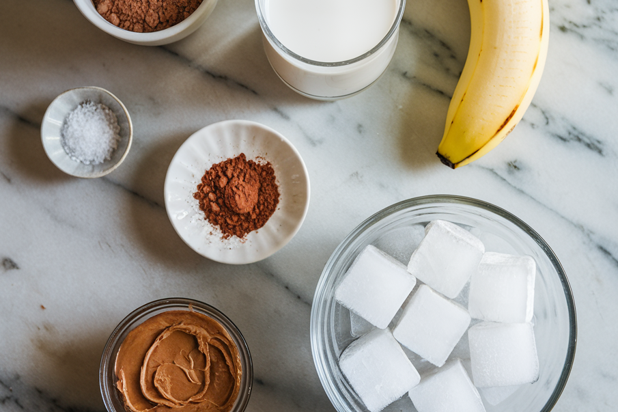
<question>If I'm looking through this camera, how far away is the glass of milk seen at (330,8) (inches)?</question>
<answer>roughly 14.1 inches</answer>
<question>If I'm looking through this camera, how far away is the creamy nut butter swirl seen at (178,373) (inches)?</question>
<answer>roughly 14.7 inches</answer>
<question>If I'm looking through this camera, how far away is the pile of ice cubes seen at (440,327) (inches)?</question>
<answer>roughly 14.1 inches</answer>
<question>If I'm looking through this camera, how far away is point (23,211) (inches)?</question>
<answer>roughly 16.0 inches</answer>
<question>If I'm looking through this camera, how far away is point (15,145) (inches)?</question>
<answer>roughly 16.0 inches</answer>
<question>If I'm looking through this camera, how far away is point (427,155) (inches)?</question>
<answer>roughly 15.7 inches</answer>
